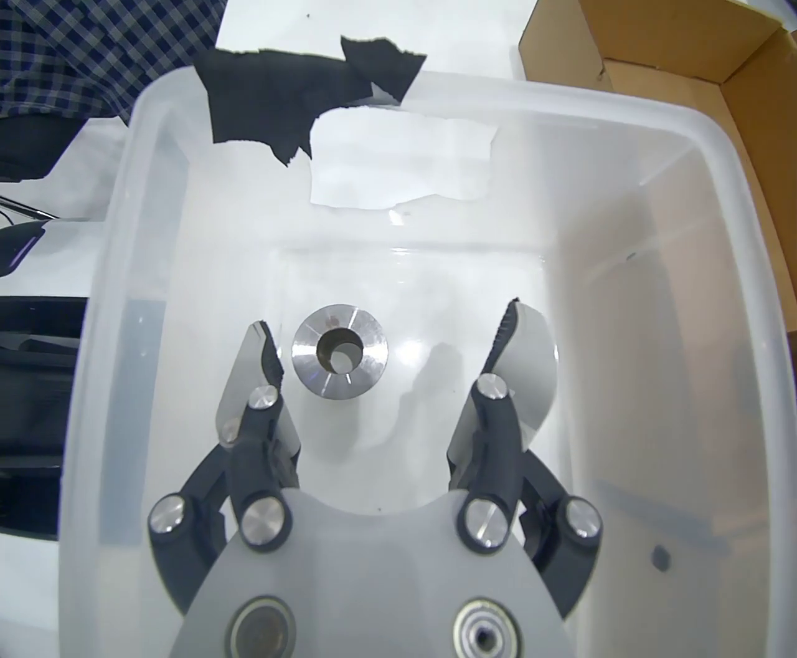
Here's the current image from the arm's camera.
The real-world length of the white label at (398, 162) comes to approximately 6.9 centimetres.
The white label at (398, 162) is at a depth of 11.7 centimetres.
